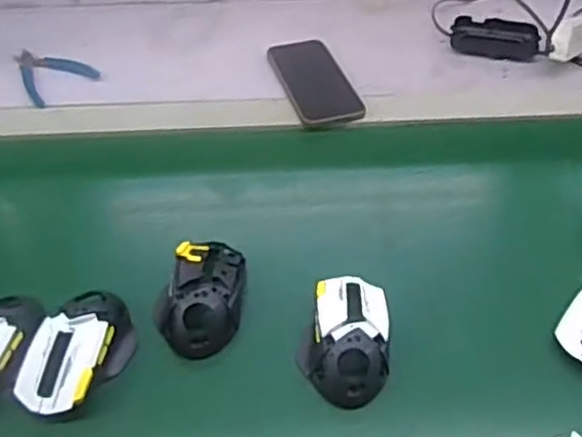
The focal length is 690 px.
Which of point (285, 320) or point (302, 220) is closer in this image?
point (285, 320)

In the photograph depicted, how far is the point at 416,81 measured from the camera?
83.3 cm

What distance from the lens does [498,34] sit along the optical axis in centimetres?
86.9

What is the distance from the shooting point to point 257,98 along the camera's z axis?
819 mm

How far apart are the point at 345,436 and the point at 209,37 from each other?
0.57 m

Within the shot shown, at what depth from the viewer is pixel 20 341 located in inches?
22.17

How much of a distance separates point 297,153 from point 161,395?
0.31 m

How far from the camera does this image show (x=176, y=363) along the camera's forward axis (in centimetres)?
58.1

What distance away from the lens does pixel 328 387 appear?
21.81 inches

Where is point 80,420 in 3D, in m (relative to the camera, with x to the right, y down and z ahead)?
(-0.162, 0.155, 0.533)

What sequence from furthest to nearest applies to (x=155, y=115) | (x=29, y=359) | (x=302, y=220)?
1. (x=155, y=115)
2. (x=302, y=220)
3. (x=29, y=359)

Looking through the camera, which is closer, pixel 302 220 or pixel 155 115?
pixel 302 220

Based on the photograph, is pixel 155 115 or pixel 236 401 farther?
pixel 155 115

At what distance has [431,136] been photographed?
78.5 centimetres

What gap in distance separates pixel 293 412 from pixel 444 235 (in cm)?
23.8

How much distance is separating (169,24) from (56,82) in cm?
18.6

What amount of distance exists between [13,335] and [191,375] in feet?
0.48

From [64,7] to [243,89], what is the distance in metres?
0.29

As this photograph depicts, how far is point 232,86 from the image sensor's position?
836 mm

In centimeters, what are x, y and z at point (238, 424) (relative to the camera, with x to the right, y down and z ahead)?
(-4.1, 16.2, 54.4)

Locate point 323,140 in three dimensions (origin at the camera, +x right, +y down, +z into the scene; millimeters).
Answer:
(36, -86, 766)

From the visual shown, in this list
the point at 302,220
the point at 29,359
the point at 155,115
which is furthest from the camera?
the point at 155,115

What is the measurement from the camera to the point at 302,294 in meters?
0.62
